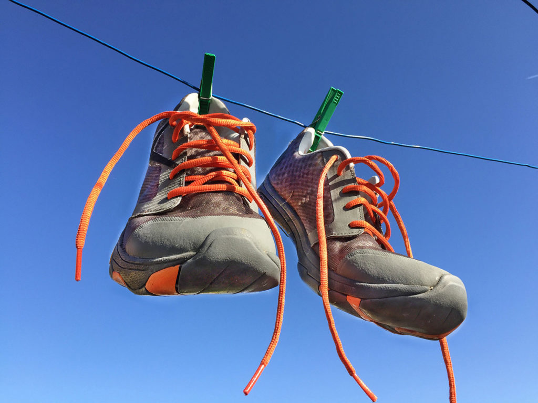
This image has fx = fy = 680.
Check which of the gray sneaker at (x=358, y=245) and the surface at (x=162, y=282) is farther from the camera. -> The gray sneaker at (x=358, y=245).
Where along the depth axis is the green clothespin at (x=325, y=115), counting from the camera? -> 645 millimetres.
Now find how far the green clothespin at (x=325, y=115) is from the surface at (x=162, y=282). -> 261 millimetres.
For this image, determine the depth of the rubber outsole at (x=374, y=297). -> 526 millimetres.
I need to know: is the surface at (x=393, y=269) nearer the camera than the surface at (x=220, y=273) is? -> No.
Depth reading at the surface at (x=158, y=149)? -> 554 millimetres.
